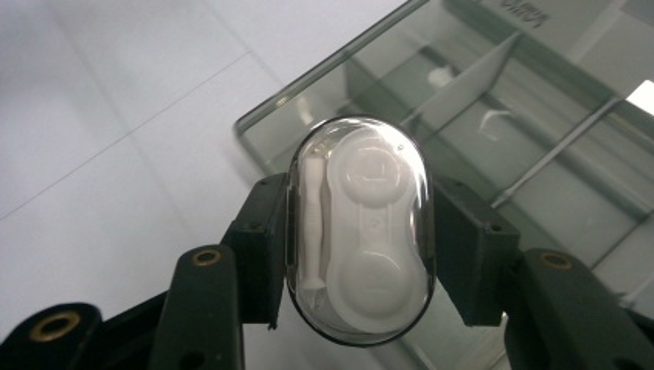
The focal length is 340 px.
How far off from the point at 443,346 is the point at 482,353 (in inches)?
0.62

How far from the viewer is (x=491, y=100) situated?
7.09 inches

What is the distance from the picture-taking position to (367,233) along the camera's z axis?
78 mm

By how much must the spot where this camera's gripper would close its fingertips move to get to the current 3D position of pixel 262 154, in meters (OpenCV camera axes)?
(-0.042, -0.022, 0.062)

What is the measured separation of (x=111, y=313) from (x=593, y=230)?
235 millimetres

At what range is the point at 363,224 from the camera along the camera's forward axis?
7.8cm

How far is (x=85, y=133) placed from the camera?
21.0cm

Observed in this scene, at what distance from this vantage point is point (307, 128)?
183 mm

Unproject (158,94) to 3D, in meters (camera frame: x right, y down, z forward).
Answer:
(-0.108, -0.058, 0.214)

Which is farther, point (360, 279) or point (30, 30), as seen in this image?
point (30, 30)

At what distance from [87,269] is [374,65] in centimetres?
19.7

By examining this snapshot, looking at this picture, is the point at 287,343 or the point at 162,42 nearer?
the point at 287,343

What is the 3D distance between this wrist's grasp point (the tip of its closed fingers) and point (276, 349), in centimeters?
8.5

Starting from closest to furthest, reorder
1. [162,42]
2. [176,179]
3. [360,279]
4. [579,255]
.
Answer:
[360,279] < [579,255] < [176,179] < [162,42]

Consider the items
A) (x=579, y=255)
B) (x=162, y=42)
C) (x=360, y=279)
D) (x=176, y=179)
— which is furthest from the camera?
(x=162, y=42)

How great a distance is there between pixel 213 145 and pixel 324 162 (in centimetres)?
13.4

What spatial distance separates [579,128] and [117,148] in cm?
25.7

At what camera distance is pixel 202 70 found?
21.8 centimetres

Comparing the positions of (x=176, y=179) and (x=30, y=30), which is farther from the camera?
(x=30, y=30)

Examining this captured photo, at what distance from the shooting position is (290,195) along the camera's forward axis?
8.7 cm

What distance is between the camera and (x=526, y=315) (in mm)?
61

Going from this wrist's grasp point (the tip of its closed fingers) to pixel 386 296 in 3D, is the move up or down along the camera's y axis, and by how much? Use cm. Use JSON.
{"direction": "down", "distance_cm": 1.9}

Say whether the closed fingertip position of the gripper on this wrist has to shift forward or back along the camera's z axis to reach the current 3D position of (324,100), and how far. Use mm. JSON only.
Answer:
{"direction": "forward", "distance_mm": 65}

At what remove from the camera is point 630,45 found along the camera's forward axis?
0.189 m

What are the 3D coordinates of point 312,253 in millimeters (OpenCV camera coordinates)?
(-3, 16, 79)

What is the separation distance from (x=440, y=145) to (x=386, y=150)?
0.108m

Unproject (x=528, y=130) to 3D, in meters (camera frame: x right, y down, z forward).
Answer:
(0.104, -0.028, 0.172)
